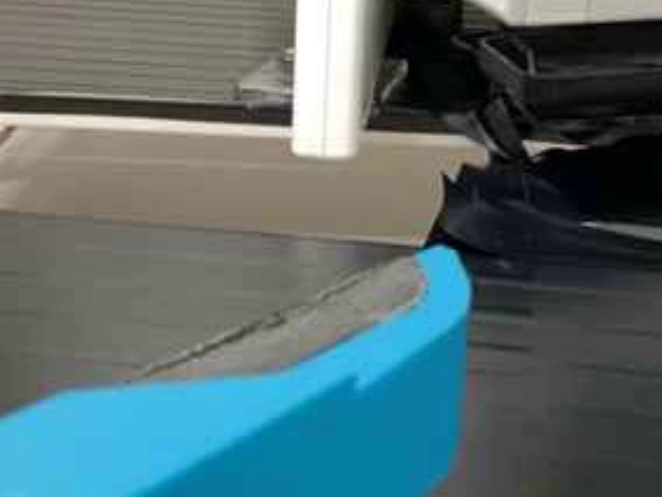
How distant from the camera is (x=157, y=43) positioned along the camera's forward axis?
16.94 inches

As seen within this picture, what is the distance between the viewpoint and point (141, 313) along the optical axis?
0.812ft

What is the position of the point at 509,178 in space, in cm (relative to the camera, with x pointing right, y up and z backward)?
(5.0, 1.9, -29.1)

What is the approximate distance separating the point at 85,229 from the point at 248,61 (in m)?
0.147

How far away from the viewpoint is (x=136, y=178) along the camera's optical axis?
0.361 metres

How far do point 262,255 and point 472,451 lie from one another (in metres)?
0.088

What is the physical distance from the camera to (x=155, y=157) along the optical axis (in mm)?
364

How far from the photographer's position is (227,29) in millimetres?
449

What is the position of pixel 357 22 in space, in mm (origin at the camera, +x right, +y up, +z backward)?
(7, 60, -277)

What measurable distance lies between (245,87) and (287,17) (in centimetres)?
10.4

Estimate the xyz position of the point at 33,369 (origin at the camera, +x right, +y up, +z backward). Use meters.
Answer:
(-0.060, -0.024, -0.229)

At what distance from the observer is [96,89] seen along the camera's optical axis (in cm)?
37.7

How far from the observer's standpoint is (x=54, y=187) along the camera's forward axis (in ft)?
1.201

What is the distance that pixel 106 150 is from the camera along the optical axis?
36.9 centimetres

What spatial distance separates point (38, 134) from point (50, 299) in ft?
0.439

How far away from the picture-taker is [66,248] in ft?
0.895
